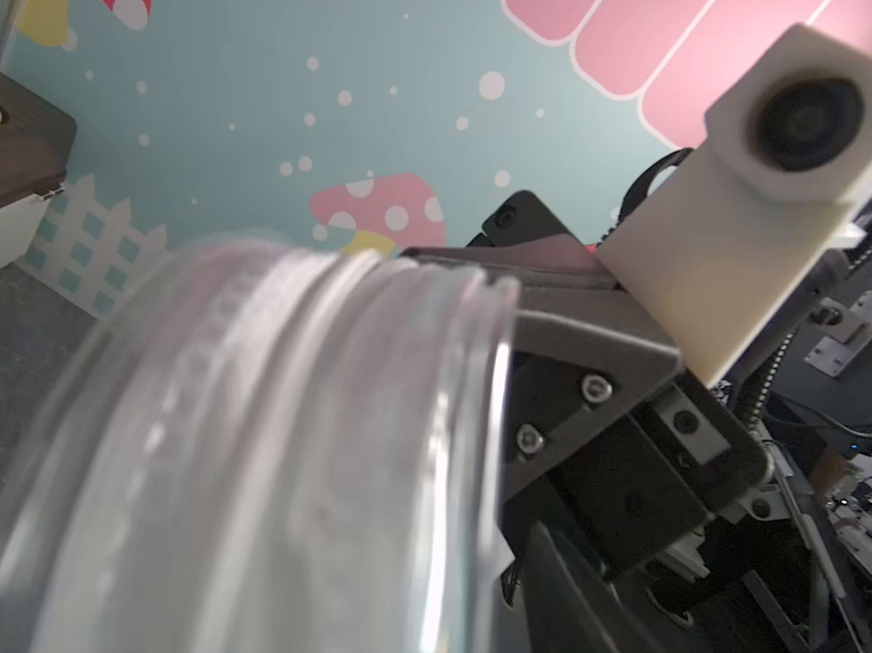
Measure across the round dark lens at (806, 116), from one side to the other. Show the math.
Physical span ≈ 1.8 cm
Edge pixels: (790, 84), (828, 161)
Span in the image = sqrt((828 - 790)^2 + (161 - 84)^2) = 86 px
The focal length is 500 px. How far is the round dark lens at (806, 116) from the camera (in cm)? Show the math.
Depth = focal length * physical span / span in the image = 500 * 1.8 / 86 = 10.5 cm
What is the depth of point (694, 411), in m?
0.131
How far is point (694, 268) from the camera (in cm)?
13.9
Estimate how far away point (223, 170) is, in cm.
68.3
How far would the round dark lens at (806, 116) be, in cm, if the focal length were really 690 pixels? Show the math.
Depth = focal length * physical span / span in the image = 690 * 1.8 / 86 = 14.4 cm
